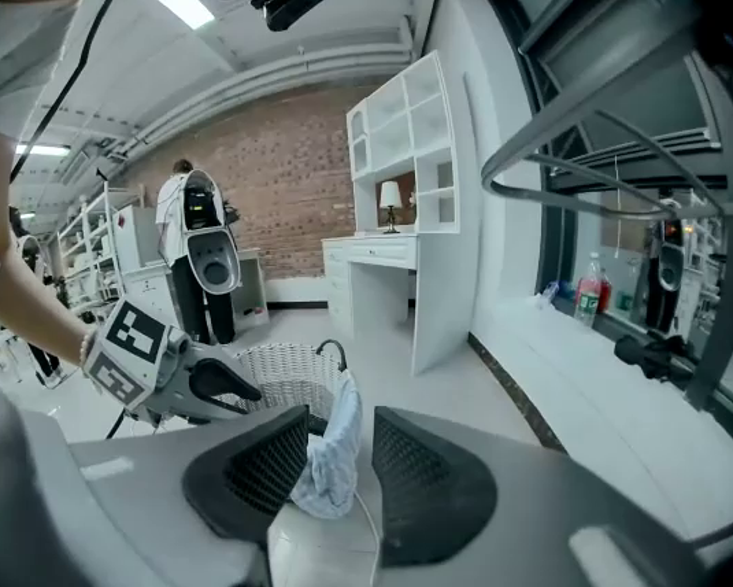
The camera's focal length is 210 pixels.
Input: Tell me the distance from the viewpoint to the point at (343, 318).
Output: 159.0 centimeters
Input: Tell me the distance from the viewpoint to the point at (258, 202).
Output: 195.9 centimeters
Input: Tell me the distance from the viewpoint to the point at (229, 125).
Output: 168.8 centimeters
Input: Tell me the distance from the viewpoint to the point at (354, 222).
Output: 202.7 centimeters
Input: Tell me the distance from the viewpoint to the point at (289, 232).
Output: 205.6 centimeters
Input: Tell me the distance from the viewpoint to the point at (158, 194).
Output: 184.9 centimeters
